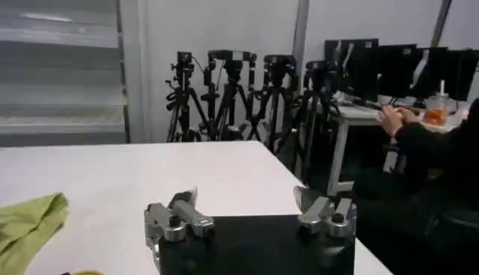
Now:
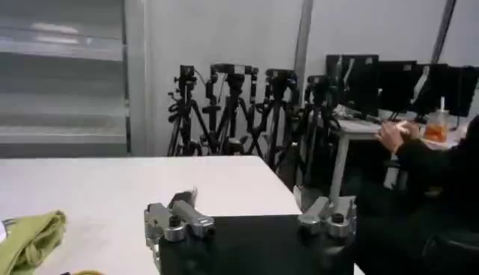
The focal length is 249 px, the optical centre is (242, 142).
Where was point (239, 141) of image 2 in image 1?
[238, 129]
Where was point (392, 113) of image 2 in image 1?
[391, 99]
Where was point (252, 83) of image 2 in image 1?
[250, 70]
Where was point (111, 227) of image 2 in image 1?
[113, 211]
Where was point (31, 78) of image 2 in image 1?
[25, 67]
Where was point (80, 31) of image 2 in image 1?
[73, 18]
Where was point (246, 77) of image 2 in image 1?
[244, 63]
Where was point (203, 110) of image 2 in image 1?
[202, 98]
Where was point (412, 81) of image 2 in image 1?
[411, 65]
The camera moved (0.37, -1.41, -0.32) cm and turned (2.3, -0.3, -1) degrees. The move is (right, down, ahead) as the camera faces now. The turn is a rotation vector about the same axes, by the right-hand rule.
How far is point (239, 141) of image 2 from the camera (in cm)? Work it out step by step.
In image 1: (238, 129)
Lens distortion: small
With the camera's turn undone = (238, 129) rotated by (-2.3, 0.3, 1) degrees = (239, 139)
Shift in y = 139 - 141 = -2 px, too small to triangulate
Estimated depth ≈ 148.5 cm
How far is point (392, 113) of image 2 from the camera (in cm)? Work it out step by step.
In image 1: (391, 99)
Lens distortion: small
With the camera's turn undone = (391, 99) rotated by (-2.3, 0.3, 1) degrees = (393, 112)
Shift in x = 393 - 392 = 1 px, too small to triangulate
Estimated depth ≈ 178.3 cm
